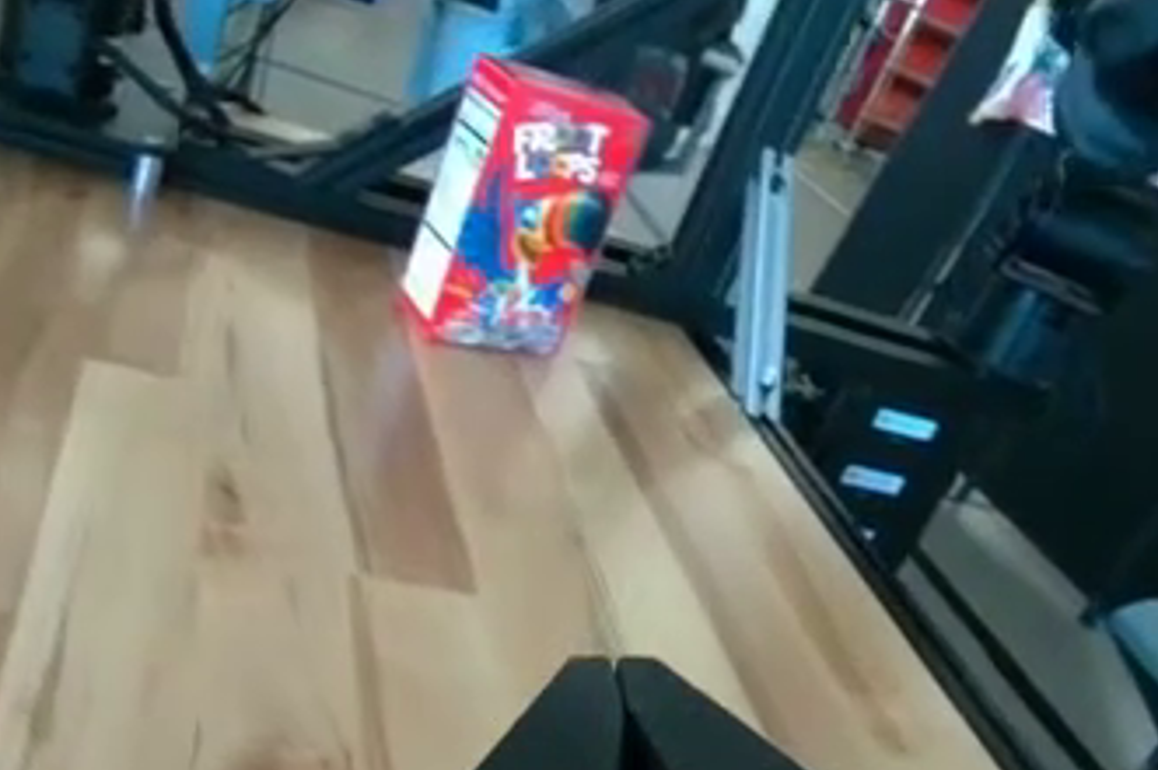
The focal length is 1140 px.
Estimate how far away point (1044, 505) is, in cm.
267.4
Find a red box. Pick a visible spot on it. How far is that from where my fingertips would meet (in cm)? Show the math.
Where the fingertips would meet: at (627, 715), depth ≈ 11.0 cm
Red box: at (530, 208), depth ≈ 49.8 cm
Forward = object depth - fingertip depth = 49.8 - 11.0 = 38.8 cm
Right of the fingertips ≈ -0.7 cm
Down from the fingertips ≈ -15.5 cm
Distance = sqrt(forward^2 + right^2 + down^2) = sqrt(38.8^2 + (-0.7)^2 + (-15.5)^2) = 41.8 cm
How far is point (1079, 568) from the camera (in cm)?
259.4
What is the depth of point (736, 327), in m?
0.666
